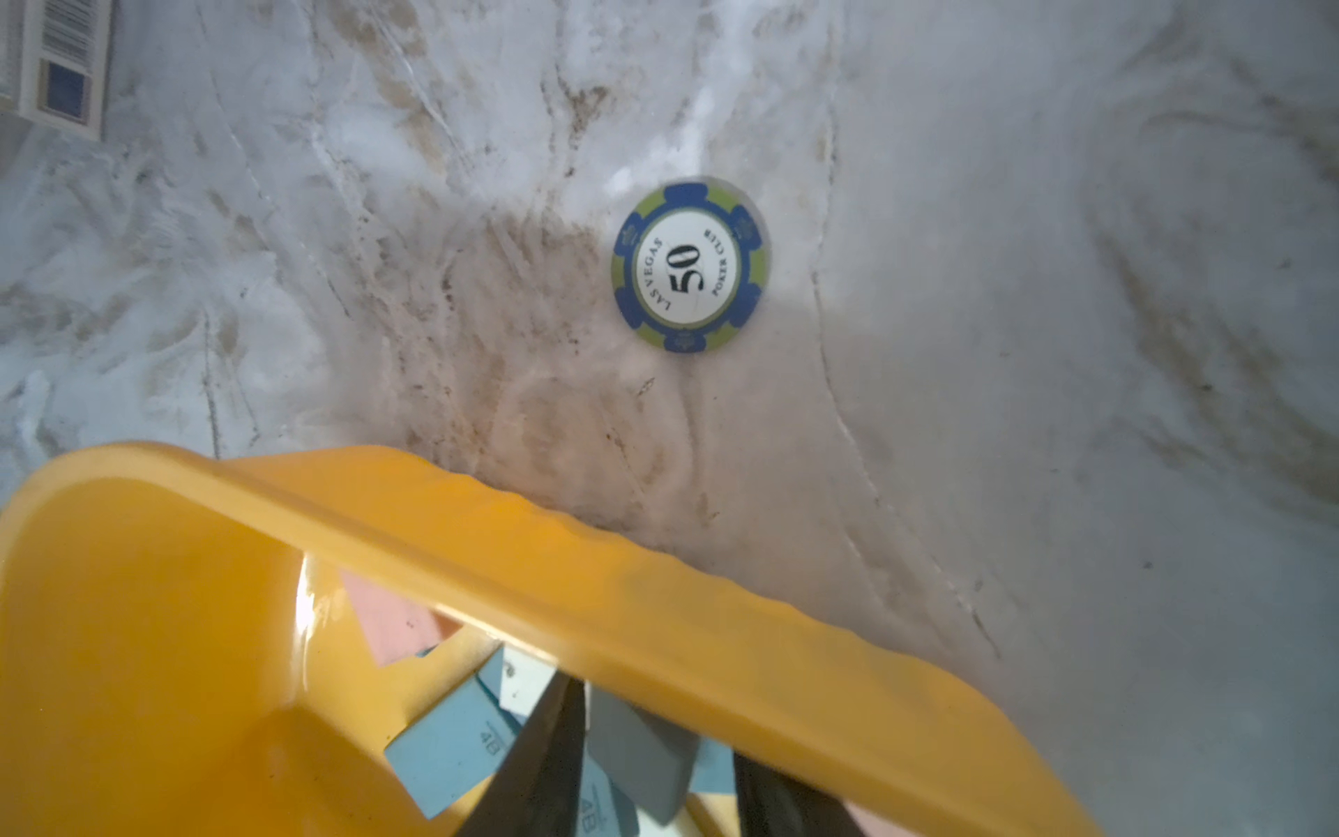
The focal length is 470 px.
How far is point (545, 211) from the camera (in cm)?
12.9
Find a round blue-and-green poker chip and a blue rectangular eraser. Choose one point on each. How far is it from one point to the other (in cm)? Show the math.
Round blue-and-green poker chip: at (690, 248), depth ≈ 12.0 cm
Blue rectangular eraser: at (448, 751), depth ≈ 13.9 cm
Gap across the image ≈ 15.0 cm
Depth gap = 13.9 - 12.0 = 1.9 cm
Straight-line distance = sqrt(gap across the image^2 + depth gap^2) = sqrt(15.0^2 + 1.9^2) = 15.1 cm
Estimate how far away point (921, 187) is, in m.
0.109
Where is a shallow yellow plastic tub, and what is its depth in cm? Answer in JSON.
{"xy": [202, 707], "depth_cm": 14.0}
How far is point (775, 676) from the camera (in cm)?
7.6
